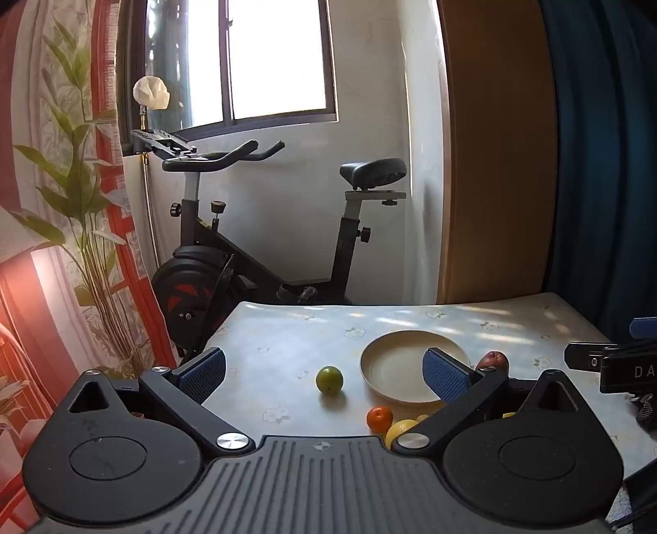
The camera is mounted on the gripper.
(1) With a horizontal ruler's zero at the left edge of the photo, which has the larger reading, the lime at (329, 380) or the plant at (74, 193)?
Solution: the lime
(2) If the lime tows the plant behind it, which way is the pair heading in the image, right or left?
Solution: right
